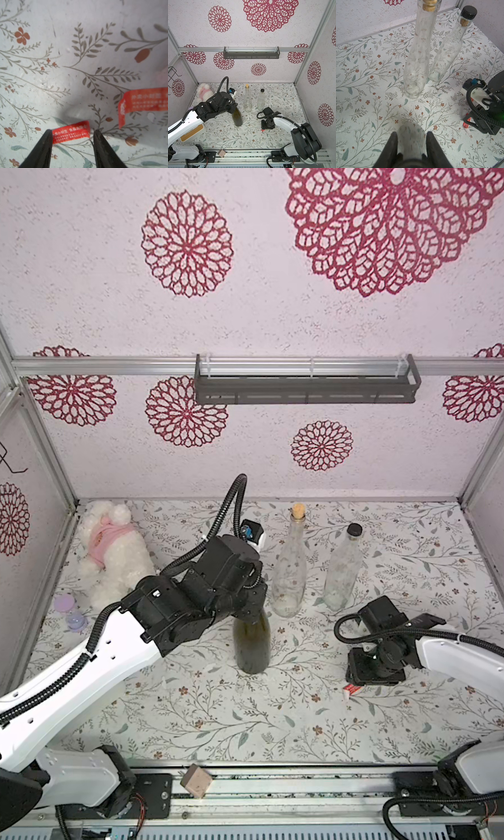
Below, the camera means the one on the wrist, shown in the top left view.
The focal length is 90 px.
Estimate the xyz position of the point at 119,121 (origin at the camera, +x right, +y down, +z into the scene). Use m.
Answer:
(0.034, 0.035, 0.100)

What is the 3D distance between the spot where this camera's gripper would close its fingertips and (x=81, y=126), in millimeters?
14

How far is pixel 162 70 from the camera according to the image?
8.1cm

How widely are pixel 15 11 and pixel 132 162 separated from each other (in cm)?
18.7

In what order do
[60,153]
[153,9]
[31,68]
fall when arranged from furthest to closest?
[60,153], [31,68], [153,9]

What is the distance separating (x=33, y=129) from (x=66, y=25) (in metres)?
0.121

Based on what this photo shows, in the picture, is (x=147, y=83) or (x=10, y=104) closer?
(x=147, y=83)

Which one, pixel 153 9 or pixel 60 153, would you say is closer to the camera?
pixel 153 9

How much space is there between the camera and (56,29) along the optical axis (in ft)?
0.250

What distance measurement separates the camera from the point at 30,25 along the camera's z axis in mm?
76

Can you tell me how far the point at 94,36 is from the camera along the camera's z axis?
0.076 meters

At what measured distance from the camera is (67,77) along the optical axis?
89 millimetres

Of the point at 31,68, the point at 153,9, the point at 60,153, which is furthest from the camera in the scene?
the point at 60,153

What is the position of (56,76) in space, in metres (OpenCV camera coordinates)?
(-0.028, -0.007, 0.090)

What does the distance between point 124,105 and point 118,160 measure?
41 mm

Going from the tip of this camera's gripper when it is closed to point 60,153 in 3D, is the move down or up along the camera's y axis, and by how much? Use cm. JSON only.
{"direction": "down", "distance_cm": 3.9}

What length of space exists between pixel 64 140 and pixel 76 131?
0.070 ft

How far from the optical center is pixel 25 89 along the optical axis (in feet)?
0.322

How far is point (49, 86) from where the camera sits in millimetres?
94

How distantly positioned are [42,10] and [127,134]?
0.134 meters

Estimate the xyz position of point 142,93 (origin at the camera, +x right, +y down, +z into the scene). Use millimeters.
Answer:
(49, 7, 88)

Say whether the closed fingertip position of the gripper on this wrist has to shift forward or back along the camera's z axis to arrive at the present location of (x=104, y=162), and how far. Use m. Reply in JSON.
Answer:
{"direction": "back", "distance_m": 0.026}

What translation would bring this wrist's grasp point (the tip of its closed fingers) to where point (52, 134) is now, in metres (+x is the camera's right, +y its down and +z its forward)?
(-0.025, 0.005, 0.010)

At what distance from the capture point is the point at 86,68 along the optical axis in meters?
0.085

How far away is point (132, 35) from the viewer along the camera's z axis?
0.074m

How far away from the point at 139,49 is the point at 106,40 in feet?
0.083
